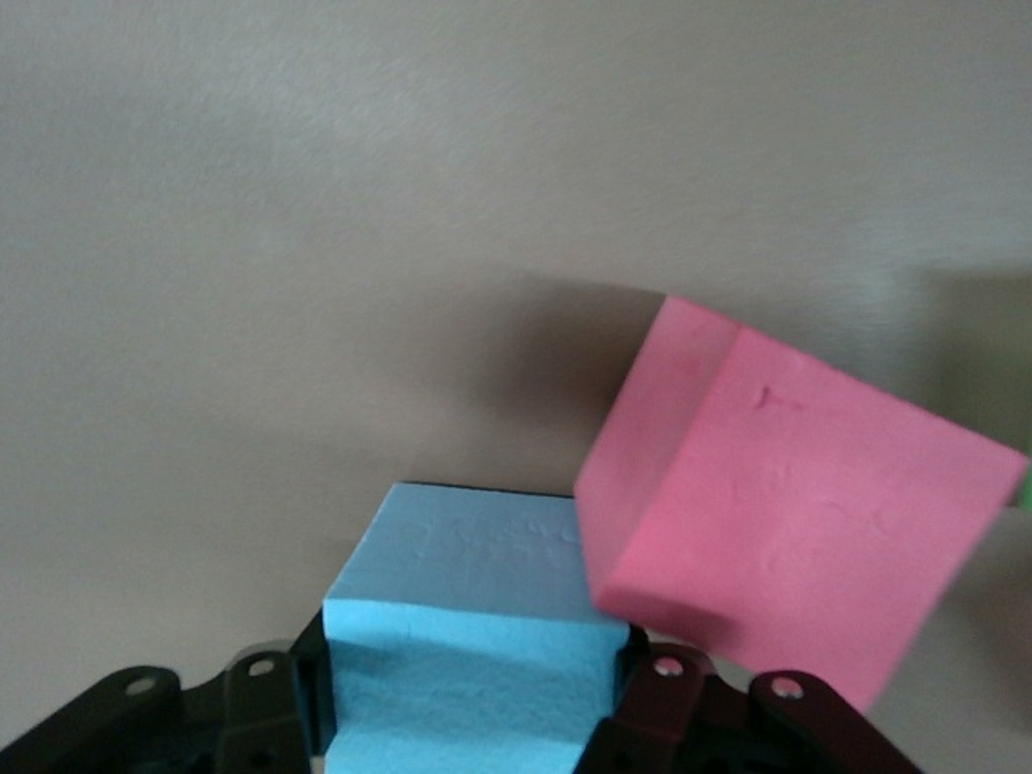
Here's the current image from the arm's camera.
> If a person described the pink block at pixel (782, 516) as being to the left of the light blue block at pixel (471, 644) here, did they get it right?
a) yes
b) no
b
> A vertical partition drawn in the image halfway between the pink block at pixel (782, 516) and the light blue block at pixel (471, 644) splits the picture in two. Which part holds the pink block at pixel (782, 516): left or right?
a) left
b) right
b
